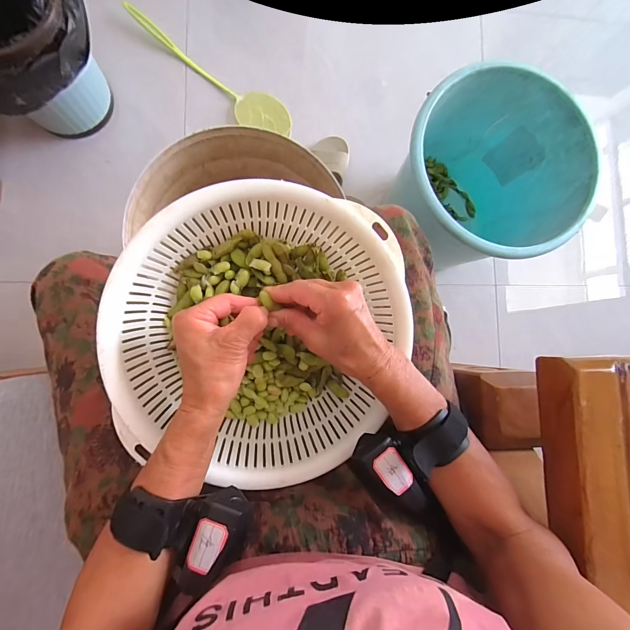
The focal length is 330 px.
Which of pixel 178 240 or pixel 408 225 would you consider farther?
pixel 408 225

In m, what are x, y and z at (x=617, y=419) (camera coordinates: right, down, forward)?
(0.241, 0.083, 0.264)

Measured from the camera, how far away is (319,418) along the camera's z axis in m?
0.366

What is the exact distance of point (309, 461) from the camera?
0.320 metres

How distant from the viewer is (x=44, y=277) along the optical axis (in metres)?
0.349

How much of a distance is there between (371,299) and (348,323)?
0.105 metres

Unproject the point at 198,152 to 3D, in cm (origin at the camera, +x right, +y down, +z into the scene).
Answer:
(-16.7, -23.2, 47.5)

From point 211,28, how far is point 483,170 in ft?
2.506

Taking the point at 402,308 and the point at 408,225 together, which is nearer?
the point at 402,308

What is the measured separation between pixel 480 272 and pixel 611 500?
66.8 cm

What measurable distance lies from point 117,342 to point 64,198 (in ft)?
2.333

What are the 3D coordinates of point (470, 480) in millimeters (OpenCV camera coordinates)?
(127, 134, 269)

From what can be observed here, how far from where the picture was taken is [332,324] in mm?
261

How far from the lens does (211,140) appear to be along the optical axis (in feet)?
1.515

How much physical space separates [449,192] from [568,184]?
0.280m

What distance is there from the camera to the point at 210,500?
0.250 m

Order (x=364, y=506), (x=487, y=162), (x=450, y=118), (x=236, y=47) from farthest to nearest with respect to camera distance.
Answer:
(x=236, y=47) > (x=487, y=162) > (x=450, y=118) > (x=364, y=506)

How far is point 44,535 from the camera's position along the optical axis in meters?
0.352

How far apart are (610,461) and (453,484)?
0.121 m

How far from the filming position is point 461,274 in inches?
33.71

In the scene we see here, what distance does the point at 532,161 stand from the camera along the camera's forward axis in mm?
686

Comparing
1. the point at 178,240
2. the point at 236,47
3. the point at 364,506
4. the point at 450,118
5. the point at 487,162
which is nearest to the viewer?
the point at 364,506

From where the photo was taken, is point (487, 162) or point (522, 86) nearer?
point (522, 86)
